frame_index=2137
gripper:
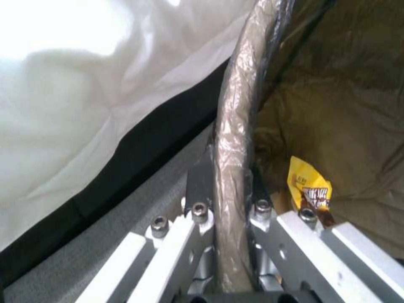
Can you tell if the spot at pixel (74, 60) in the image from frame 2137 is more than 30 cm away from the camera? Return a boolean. False
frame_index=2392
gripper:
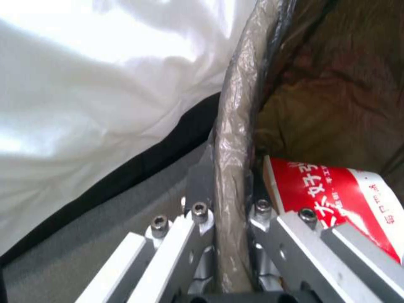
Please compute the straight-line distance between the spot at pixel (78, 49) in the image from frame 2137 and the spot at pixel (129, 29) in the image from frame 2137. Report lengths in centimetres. Roughly 3.8 cm.
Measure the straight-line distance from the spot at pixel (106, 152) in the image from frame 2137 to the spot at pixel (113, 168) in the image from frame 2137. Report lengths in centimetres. Roughly 8.0 cm.
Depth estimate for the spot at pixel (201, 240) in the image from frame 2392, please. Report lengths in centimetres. Roughly 9.4 cm.
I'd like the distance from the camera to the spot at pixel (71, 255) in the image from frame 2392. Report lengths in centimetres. Roughly 32.3 cm.
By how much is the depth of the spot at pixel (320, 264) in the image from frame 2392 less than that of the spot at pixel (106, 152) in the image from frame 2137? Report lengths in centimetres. 14.4 cm.
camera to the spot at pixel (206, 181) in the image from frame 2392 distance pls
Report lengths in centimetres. Roughly 11.3 cm.
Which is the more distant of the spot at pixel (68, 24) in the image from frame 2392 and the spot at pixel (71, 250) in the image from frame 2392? The spot at pixel (71, 250) in the image from frame 2392.
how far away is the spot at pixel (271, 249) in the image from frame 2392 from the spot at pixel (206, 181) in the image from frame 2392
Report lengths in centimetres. Roughly 4.1 cm.
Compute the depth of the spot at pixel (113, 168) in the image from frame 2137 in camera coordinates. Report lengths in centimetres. Roughly 28.5 cm.
